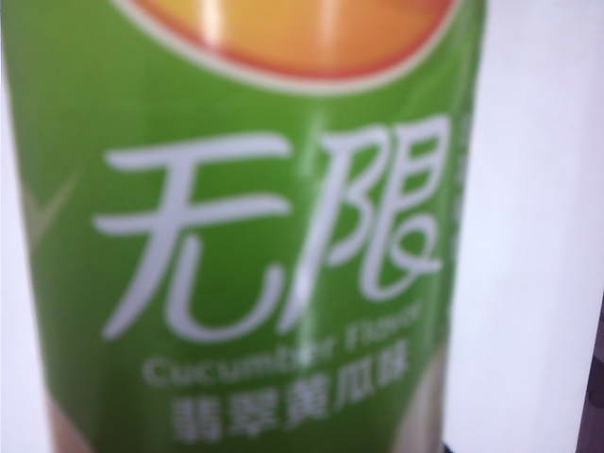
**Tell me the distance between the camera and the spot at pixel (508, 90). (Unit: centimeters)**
23.9 cm.

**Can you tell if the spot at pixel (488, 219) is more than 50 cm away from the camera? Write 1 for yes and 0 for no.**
0

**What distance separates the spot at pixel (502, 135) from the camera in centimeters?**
23.9 cm.

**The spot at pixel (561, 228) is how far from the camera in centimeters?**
23.6 cm.

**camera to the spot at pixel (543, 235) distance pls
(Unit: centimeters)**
23.7 cm.

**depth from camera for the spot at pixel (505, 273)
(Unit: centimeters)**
23.9 cm.

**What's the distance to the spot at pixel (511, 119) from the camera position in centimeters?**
23.9 cm.

